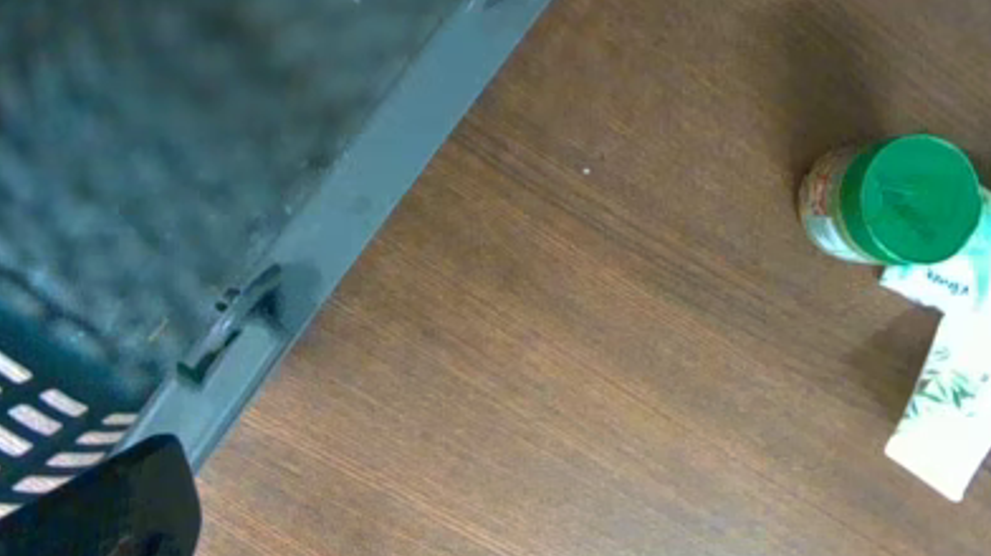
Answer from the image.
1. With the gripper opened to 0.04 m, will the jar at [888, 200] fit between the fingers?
No
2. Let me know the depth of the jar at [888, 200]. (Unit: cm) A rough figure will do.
About 41 cm
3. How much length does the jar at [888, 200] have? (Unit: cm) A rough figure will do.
About 9 cm
